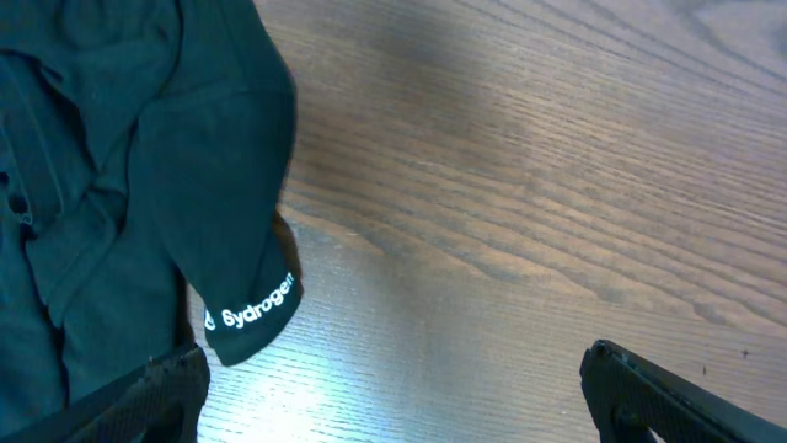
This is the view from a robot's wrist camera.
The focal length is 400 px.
**Quick one: lateral offset from the jaws to the black garment at (149, 92)? Roughly is fine.**
15 centimetres left

**Advance the TCP 10 centimetres along its approach direction: would it remain short of the black garment at (149, 92)? (Y/N)**
Y

**In its own camera frame, must the tool tip rise or drop to point straight at the black garment at (149, 92)?**
up

